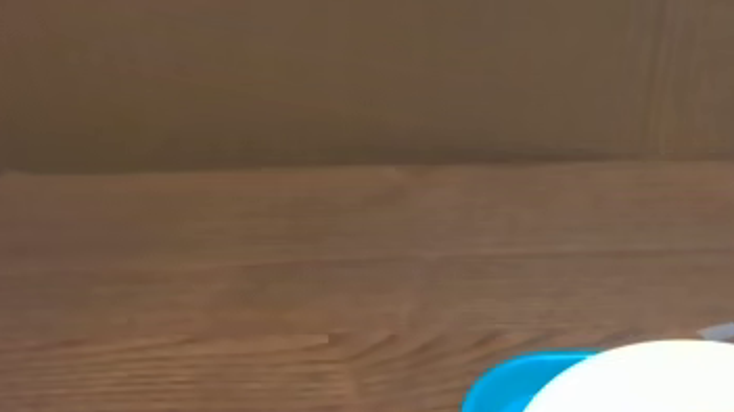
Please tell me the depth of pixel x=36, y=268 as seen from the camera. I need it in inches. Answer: 20.2 inches
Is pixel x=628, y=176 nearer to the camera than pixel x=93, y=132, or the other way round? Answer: pixel x=628, y=176
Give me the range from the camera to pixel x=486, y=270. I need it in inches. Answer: 17.9 inches
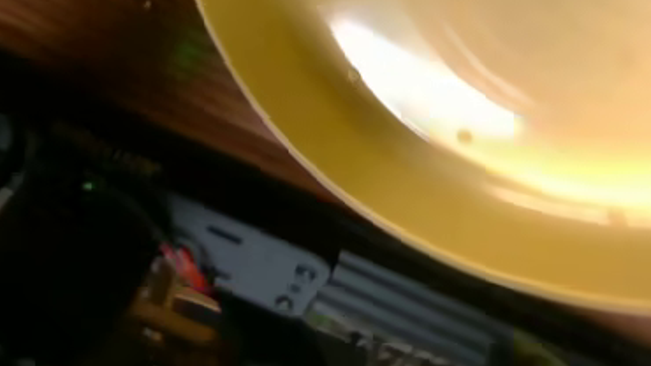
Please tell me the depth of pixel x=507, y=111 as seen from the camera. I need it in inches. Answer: 5.9 inches
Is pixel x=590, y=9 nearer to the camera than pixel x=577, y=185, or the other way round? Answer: pixel x=590, y=9
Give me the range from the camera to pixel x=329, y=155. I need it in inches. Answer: 6.0 inches
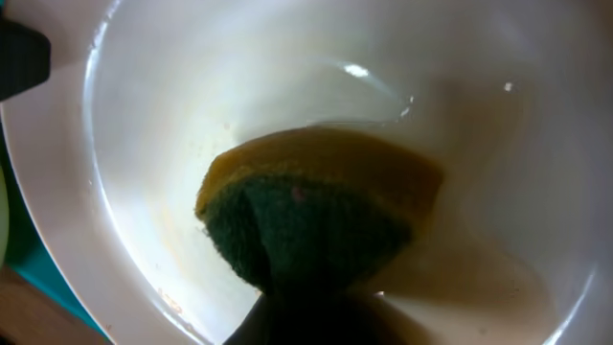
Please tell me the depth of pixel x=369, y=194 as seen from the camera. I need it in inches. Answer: 3.0 inches
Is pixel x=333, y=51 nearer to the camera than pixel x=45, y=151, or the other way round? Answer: pixel x=333, y=51
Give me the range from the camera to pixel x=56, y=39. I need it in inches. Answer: 3.6 inches
